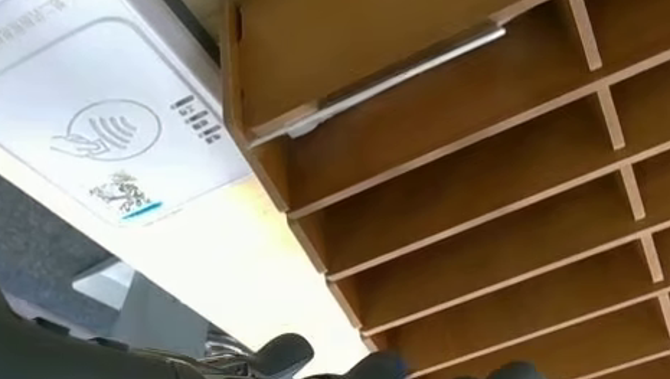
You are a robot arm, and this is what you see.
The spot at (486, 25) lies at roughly 0.156 m from the camera.
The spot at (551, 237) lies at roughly 0.195 m from the camera.
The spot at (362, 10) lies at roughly 0.184 m from the camera.
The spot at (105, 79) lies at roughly 0.207 m from the camera.
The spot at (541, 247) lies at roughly 0.195 m from the camera.
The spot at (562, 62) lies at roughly 0.173 m from the camera.
